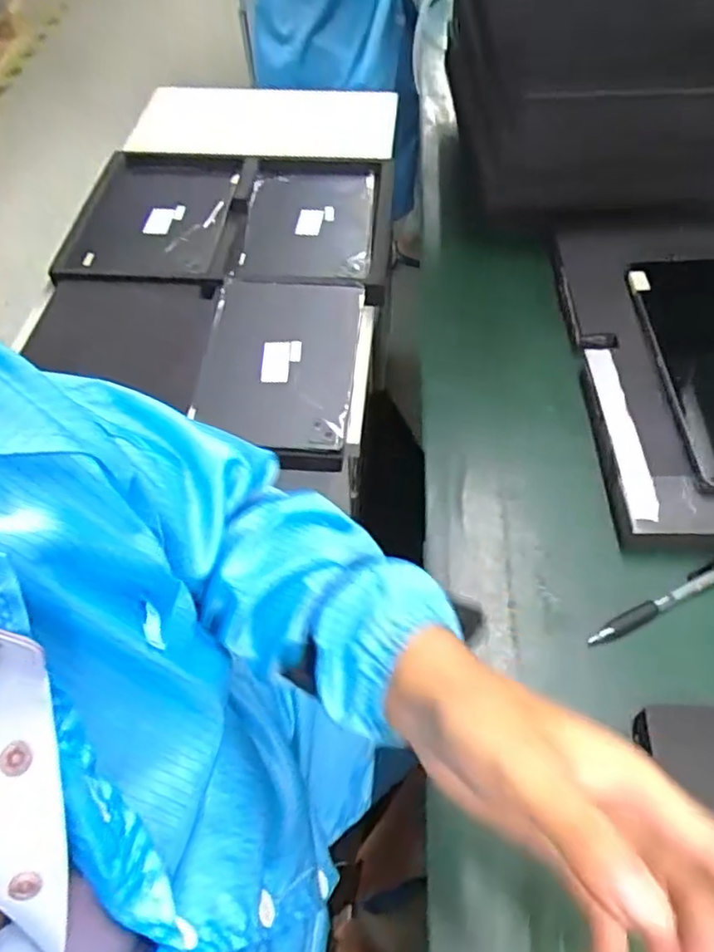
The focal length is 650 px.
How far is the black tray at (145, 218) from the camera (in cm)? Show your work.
Edge pixels: (54, 284), (240, 162)
Physical size ≈ 30.9 cm
Apparent size = √((240 - 54)² + (284 - 162)²) = 222 px
Depth = focal length · physical size / apparent size = 650 · 30.9 / 222 = 90.5 cm
